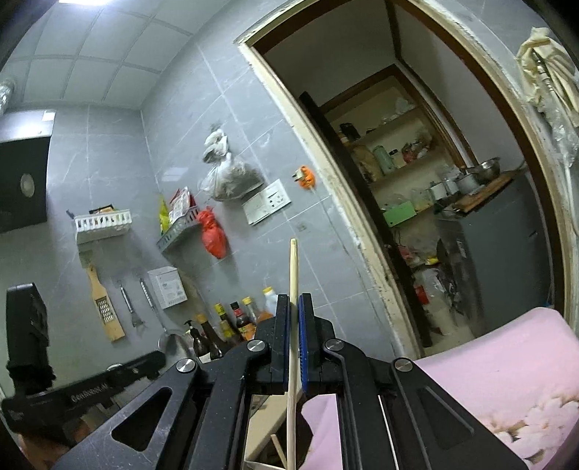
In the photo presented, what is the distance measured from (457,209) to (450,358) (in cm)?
86.7

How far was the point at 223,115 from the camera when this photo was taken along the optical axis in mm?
779

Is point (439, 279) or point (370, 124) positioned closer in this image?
point (439, 279)

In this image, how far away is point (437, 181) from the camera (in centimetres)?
158.0

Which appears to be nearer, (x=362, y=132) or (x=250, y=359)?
(x=250, y=359)

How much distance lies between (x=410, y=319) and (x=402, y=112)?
166.1 centimetres

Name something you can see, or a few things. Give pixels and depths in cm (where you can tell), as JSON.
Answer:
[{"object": "pale wooden chopstick", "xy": [294, 267]}, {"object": "spoon bowl", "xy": [173, 343], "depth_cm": 75.2}]

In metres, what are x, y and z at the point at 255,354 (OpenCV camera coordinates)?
(-0.012, 0.043, 0.074)

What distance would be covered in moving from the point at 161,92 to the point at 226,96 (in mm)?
597

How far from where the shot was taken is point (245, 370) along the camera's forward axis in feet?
0.21

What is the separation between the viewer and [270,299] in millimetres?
711

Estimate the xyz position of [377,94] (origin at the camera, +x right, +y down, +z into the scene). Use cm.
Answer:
(80.7, -130.7, 167.6)

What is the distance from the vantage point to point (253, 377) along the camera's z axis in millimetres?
68

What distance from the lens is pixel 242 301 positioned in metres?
0.86

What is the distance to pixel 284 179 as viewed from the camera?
0.70 meters

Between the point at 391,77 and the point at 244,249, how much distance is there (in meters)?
1.92

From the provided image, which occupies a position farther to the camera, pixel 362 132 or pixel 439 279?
pixel 362 132

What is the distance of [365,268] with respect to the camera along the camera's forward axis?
2.081 feet
